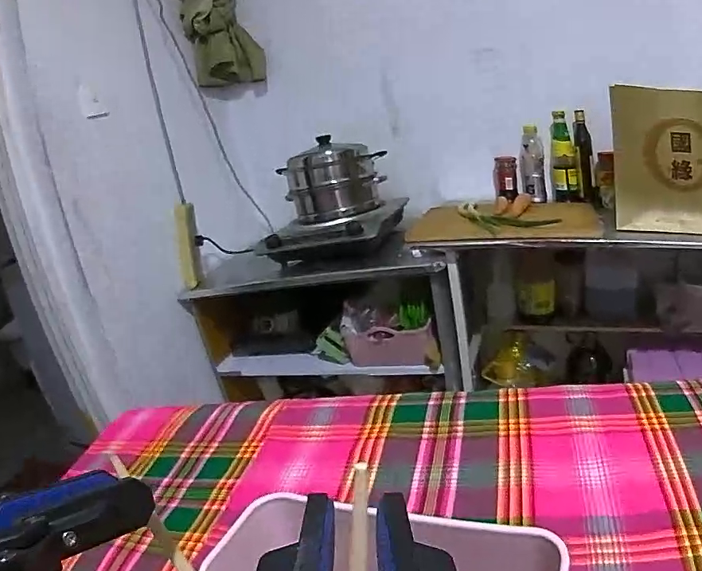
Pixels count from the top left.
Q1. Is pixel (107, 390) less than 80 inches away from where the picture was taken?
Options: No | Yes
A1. Yes

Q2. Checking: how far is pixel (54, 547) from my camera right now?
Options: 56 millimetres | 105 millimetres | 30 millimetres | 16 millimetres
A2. 105 millimetres

